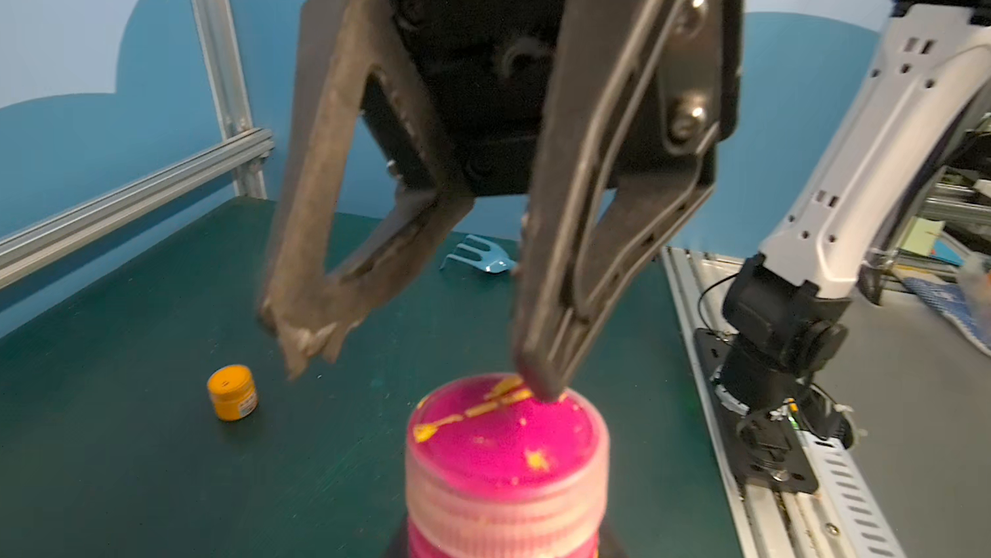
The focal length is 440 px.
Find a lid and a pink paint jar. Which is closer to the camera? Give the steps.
Lid: at (231, 380), depth ≈ 37.8 cm
Pink paint jar: at (506, 459), depth ≈ 6.6 cm
Compare the depths: 6.6 < 37.8
Closer: pink paint jar
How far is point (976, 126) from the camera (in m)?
0.308
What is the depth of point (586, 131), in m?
0.072
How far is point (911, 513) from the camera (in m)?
0.380
